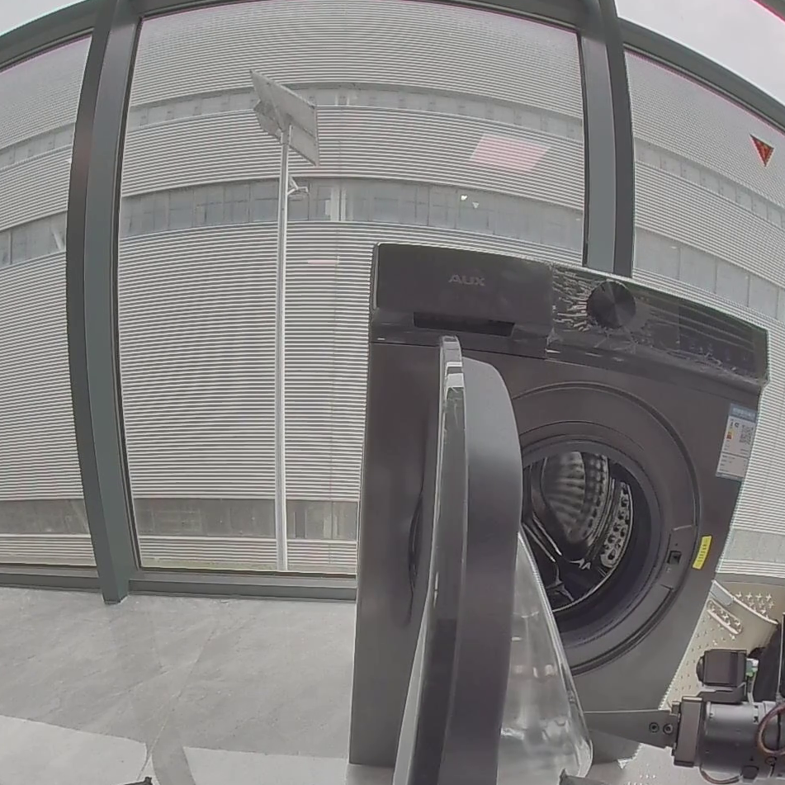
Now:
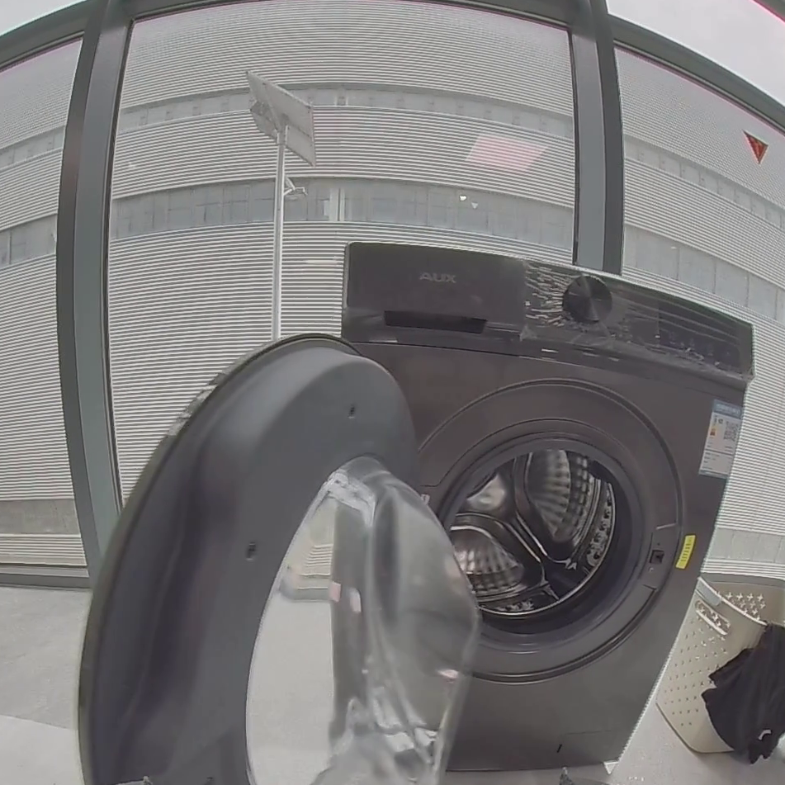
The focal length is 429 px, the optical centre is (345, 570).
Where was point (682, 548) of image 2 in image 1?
[698, 549]
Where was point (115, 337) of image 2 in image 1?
[121, 336]
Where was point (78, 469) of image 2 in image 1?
[88, 469]
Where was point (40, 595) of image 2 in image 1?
[49, 596]
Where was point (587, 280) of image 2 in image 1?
[610, 285]
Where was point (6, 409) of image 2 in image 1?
[14, 409]
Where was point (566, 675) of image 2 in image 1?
[585, 674]
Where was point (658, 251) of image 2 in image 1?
[659, 251]
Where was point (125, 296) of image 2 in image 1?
[126, 296]
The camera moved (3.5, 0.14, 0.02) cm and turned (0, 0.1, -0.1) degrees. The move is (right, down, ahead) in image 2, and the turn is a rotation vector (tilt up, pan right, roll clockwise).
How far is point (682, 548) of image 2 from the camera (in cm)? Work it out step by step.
Match in image 1: (698, 549)
Lens distortion: too large to triangulate
Depth by eye ~ 54.7 cm
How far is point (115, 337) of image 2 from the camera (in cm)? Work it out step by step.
Match in image 1: (121, 336)
Lens distortion: too large to triangulate
Depth by eye ~ 112.5 cm
